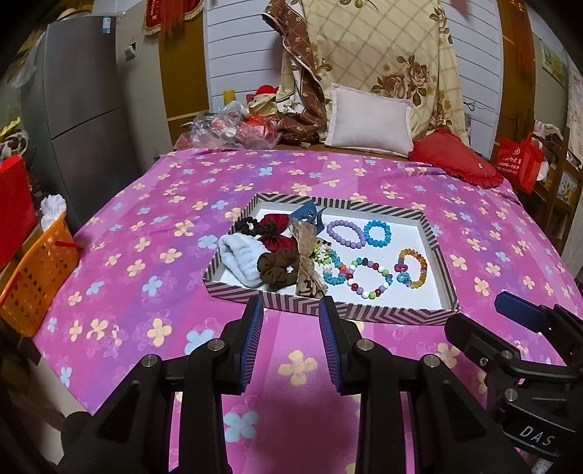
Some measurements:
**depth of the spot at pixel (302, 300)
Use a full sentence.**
The range from the camera to the spot at pixel (302, 300) is 9.7 inches.

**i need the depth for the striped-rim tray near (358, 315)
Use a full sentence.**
The distance from the camera to the striped-rim tray near (358, 315) is 9.7 inches.

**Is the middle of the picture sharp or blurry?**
The middle of the picture looks sharp and in focus.

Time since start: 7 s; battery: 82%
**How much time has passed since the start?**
7 seconds

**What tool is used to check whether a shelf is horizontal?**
A spirit level

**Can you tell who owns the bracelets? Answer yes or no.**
No

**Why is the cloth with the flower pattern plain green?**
It isn't green; the flower-patterned cloth is purple.

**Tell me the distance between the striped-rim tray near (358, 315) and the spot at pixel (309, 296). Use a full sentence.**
Measured in 3D, the distance from the striped-rim tray near (358, 315) to the spot at pixel (309, 296) is 2.5 inches.

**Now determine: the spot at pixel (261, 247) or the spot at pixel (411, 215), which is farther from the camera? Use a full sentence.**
Between the spot at pixel (261, 247) and the spot at pixel (411, 215), the more distant from the lens is the spot at pixel (411, 215).

